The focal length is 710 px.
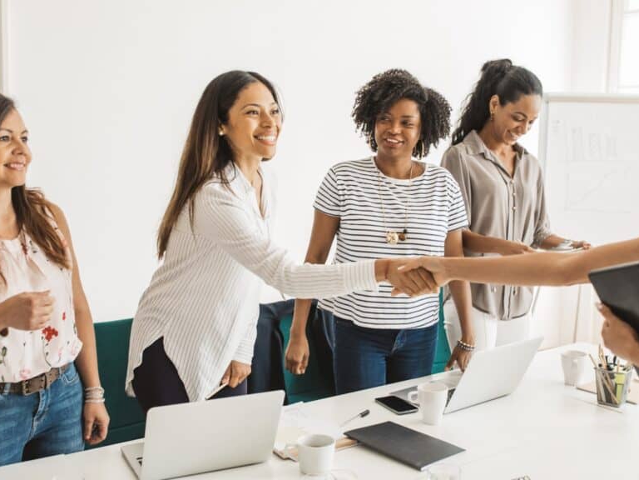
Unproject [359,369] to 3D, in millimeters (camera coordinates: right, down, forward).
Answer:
(130, 414, 2266)

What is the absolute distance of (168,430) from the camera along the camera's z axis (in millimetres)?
1423

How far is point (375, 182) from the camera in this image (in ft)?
7.80

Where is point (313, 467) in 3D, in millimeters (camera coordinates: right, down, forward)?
(-13, 472, 1472)

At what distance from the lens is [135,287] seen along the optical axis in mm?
3374

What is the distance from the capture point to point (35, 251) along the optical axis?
1922 mm

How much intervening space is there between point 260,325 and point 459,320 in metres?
0.97

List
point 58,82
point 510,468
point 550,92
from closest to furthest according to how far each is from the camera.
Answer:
1. point 510,468
2. point 58,82
3. point 550,92

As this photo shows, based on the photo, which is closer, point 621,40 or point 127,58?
point 127,58

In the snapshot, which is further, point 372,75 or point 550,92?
point 550,92

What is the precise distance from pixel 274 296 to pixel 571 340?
287cm

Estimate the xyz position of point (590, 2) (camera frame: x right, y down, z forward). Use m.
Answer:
(2.06, -1.81, 5.30)

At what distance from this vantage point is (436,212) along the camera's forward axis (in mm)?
2368

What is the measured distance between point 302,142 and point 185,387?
2.29m

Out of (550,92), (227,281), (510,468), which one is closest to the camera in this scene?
(510,468)

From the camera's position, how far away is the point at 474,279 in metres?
1.92

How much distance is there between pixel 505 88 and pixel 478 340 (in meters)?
0.94

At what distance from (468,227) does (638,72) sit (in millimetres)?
3334

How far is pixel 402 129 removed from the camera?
7.87ft

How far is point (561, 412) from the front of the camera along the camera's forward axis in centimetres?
190

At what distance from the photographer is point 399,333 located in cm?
228

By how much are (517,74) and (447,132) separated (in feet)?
1.12

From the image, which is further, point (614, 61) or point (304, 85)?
point (614, 61)
